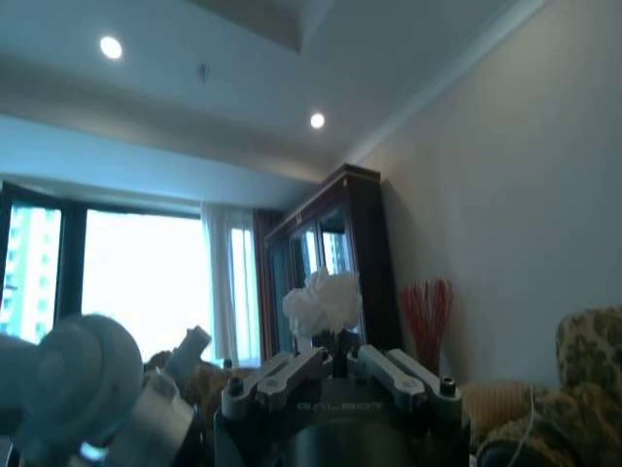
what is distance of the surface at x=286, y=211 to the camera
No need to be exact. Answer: 4.3 meters
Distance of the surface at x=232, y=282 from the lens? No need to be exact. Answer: 4.1 meters
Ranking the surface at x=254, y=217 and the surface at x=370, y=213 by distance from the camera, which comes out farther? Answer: the surface at x=254, y=217
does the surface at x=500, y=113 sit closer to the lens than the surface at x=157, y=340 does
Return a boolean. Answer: true
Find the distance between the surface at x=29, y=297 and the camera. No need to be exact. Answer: 3.0 meters
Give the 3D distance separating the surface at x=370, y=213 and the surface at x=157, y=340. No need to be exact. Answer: 2.6 meters
